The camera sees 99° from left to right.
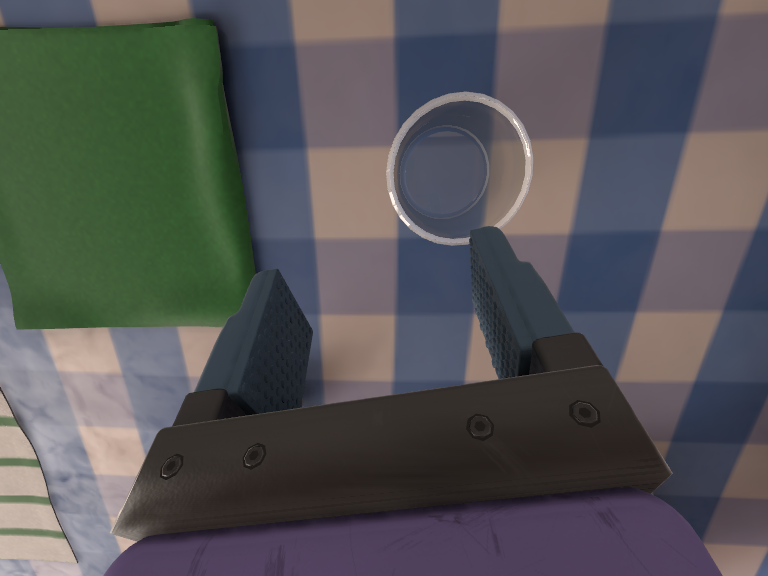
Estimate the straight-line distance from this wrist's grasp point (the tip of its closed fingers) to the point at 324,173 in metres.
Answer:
0.123

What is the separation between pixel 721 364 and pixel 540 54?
26.0cm

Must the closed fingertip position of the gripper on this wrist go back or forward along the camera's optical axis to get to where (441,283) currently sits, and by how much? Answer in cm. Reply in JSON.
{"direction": "forward", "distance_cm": 10.9}

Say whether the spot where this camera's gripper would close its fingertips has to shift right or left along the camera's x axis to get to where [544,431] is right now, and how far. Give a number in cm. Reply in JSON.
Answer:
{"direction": "right", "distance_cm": 2.8}

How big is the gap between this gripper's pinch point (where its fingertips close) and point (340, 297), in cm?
12.1

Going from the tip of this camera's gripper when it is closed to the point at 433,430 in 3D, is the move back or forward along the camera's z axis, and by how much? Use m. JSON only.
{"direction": "back", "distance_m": 0.071}

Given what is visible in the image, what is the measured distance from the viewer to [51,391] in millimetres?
294

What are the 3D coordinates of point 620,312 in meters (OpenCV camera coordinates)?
(0.172, 0.018, 0.239)

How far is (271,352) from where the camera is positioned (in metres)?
0.106

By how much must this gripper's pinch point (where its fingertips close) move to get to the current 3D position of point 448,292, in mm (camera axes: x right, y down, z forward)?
(48, 4, 111)

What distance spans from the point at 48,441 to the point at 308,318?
11.63 inches

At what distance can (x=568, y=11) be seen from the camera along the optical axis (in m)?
0.184

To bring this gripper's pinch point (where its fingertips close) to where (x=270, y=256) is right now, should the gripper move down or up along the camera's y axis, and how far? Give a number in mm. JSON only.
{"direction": "up", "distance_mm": 22}

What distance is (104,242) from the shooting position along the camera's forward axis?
0.795 feet

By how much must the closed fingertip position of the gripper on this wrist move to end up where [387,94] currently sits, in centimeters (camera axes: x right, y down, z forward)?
(0.3, -11.9, 7.1)

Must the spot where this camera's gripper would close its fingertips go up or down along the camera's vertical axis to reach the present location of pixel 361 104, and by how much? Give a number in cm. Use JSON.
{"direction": "up", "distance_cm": 11.4}

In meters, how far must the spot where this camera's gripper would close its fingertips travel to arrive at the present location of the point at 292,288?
0.135

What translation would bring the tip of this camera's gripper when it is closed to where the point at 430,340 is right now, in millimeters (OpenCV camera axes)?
(37, 41, 124)

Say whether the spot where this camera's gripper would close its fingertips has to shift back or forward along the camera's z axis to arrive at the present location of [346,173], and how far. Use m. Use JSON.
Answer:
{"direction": "forward", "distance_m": 0.087}

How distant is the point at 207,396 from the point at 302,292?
0.168 m
